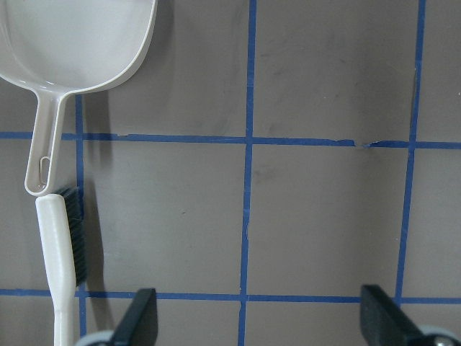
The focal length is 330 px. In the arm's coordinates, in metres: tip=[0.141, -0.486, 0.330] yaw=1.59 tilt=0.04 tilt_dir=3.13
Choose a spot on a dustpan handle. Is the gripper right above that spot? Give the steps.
Dustpan handle: at (39, 183)
Going straight down, the gripper lands at: (241, 201)
Offset right in the picture: about -0.266 m
Offset up in the picture: about 0.034 m
Picture right, in the arm's axes = (cos(yaw), sin(yaw)) = (cos(1.59), sin(1.59)) = (-0.019, 1.000)
Picture up, in the arm's axes = (-sin(yaw), cos(yaw)) = (-1.000, -0.019)
Move = offset right * picture right + offset up * picture up = -0.266 * (-0.019, 1.000) + 0.034 * (-1.000, -0.019) = (-0.029, -0.267) m
Target = tip + move = (0.141, -0.486) + (-0.029, -0.267) = (0.112, -0.753) m
Length of the move = sqrt((-0.029)^2 + (-0.267)^2) = 0.269 m
Lined up (within 0.02 m)? 0.269 >= 0.02, so no
